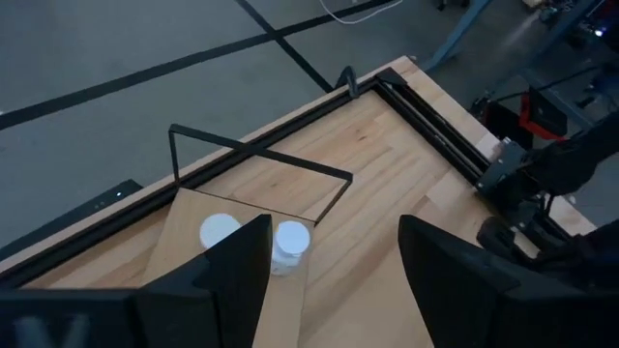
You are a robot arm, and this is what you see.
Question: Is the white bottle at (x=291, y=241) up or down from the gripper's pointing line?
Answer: Down

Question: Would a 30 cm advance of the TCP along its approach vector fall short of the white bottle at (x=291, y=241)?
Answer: Nope

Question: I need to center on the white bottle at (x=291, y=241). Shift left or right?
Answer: Left

